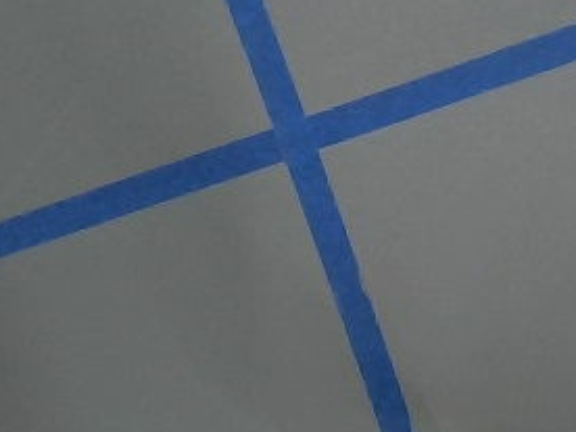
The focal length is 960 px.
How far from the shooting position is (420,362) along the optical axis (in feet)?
0.93

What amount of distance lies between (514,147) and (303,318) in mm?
80

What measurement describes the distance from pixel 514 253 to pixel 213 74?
10.1cm

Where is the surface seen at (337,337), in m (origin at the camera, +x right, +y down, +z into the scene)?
(0.015, 0.036, 0.285)

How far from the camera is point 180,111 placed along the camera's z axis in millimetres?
283

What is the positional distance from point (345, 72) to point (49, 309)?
4.42 inches

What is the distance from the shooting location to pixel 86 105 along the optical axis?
28.6 centimetres

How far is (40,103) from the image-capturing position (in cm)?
28.8

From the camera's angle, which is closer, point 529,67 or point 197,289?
point 529,67

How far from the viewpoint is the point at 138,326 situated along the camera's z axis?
0.959 feet

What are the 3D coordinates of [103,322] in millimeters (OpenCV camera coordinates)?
(-54, 32, 293)

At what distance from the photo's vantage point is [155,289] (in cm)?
29.0

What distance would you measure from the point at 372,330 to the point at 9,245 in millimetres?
109

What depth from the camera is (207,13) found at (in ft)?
0.92

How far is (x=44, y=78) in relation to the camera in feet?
0.94

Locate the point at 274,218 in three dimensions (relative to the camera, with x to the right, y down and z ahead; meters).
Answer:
(-0.004, 0.001, 0.284)

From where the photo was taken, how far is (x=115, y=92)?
285 millimetres

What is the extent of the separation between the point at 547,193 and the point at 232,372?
0.352ft
